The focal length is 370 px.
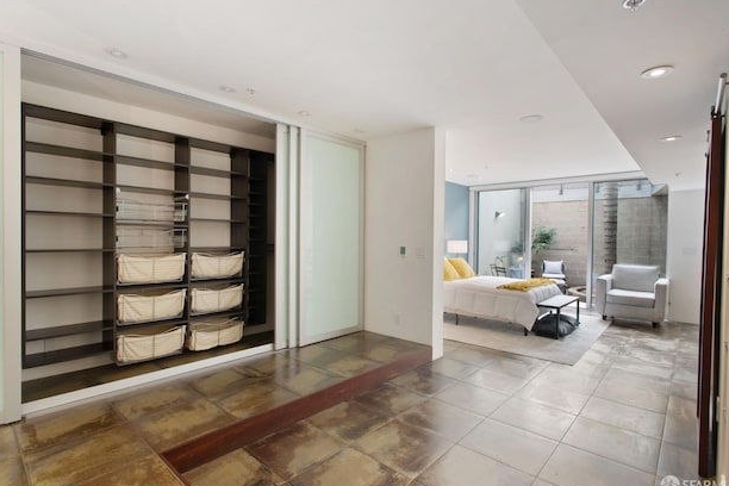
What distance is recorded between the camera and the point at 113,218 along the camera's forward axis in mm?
3147

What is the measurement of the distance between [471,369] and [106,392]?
3.24 m

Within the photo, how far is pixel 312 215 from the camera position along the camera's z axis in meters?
4.23

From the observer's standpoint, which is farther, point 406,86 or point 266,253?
point 266,253

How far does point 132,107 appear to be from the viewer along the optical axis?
3.53m

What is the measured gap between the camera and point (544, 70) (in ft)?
8.84

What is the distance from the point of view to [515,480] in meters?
2.11

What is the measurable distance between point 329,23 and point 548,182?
6.75m

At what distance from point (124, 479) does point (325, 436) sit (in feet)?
3.86

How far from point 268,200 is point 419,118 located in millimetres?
2066

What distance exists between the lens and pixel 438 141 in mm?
4150

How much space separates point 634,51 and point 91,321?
4374mm

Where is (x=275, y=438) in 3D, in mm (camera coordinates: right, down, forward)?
(-602, 1327, 2514)

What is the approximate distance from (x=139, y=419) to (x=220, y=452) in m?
0.61

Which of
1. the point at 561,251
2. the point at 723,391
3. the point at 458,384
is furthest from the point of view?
the point at 561,251

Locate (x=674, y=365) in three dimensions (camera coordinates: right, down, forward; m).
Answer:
(3.33, 1.31, 4.05)

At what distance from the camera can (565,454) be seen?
2.37 m

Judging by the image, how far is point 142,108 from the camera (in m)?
3.59

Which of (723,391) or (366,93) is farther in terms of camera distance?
(366,93)

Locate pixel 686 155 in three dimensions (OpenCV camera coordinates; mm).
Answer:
(3412, -927, 3986)

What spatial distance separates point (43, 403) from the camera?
2.52m

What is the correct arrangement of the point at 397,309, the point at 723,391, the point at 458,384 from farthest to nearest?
the point at 397,309 → the point at 458,384 → the point at 723,391

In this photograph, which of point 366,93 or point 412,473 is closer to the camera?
point 412,473
